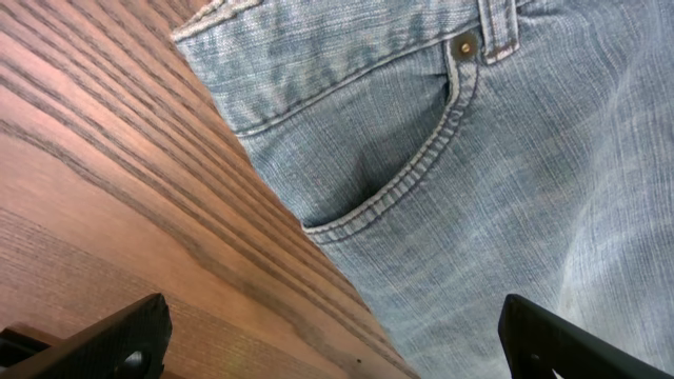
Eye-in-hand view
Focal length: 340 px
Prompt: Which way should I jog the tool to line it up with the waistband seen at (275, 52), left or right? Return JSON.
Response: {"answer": "left"}

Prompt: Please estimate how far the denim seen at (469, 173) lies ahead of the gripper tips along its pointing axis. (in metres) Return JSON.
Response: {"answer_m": 0.075}

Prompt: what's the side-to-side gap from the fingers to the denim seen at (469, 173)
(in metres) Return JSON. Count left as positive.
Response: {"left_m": -0.062}

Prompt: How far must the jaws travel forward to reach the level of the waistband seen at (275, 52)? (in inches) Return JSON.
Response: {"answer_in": 2.6}

